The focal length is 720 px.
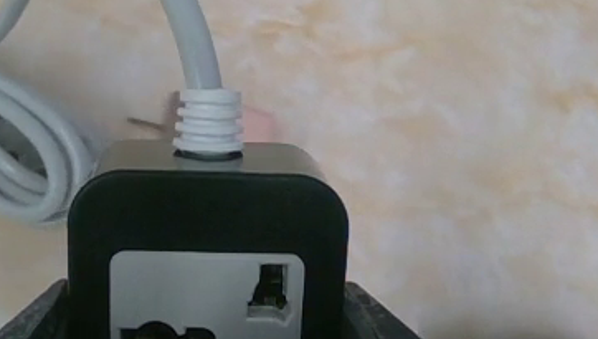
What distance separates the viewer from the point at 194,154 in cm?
12.8

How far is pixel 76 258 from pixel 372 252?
0.22 metres

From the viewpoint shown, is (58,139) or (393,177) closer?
(58,139)

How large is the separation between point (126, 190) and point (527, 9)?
31.5 centimetres

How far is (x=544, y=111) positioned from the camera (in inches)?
14.37

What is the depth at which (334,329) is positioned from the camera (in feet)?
0.41

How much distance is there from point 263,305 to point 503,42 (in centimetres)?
28.4

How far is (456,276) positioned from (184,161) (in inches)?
9.05

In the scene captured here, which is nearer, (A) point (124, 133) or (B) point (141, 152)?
(B) point (141, 152)

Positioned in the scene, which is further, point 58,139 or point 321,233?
point 58,139

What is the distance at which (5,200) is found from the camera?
0.28 meters

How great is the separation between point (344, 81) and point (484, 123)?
2.81 inches

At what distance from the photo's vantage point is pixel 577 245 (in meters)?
0.35

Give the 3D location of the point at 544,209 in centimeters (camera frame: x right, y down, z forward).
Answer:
(11.5, 1.9, 34.9)

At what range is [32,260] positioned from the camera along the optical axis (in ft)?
0.95

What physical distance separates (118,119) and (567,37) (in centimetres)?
23.2

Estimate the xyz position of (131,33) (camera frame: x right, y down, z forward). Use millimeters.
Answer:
(-79, -63, 330)

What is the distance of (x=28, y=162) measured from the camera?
0.29 metres

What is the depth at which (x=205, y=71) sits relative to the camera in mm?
136

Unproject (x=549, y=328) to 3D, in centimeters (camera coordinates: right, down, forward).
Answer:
(11.2, 7.2, 33.1)

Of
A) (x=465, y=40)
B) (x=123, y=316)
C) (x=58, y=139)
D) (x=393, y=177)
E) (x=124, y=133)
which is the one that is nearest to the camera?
(x=123, y=316)

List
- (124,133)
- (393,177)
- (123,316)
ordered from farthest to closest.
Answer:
1. (393,177)
2. (124,133)
3. (123,316)

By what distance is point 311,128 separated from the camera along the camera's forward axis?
0.34 metres
